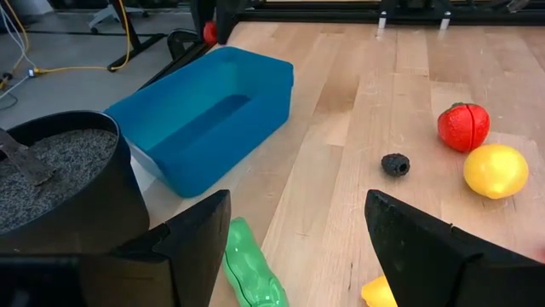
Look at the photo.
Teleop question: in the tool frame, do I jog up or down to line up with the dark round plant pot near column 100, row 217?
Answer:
Move down.
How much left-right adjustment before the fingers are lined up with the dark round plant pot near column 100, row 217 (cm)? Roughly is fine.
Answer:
It comes to 13 cm left.
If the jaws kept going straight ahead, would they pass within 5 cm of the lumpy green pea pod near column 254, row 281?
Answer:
No.
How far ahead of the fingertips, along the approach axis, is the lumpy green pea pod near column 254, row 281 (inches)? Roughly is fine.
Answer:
2 in more.
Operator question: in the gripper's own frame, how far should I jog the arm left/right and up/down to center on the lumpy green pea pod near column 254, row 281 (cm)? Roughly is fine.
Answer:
It's 2 cm left and 9 cm down in the gripper's frame.
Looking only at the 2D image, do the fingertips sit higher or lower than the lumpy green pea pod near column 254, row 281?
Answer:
The fingertips are higher in the 2D image.
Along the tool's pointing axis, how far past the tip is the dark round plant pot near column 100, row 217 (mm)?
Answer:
Roughly 65 mm.
